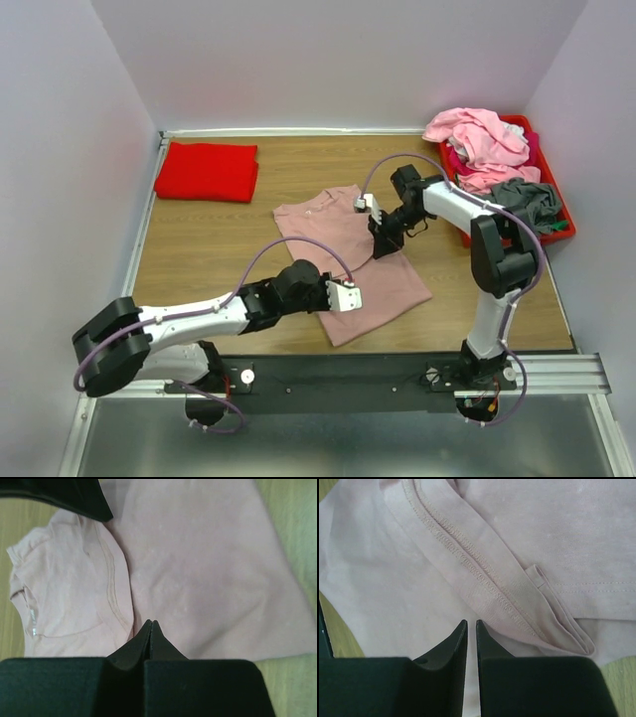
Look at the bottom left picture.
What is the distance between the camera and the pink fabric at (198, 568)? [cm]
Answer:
About 21.9 cm.
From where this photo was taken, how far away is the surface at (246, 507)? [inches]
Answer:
It's roughly 7.9 in from the lens.
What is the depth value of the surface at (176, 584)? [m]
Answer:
Around 0.230 m.
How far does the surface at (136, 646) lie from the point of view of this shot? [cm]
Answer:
9.3 cm.
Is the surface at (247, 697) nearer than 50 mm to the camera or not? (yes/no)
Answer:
yes
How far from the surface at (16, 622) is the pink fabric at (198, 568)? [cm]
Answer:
Estimated: 36.0 cm.
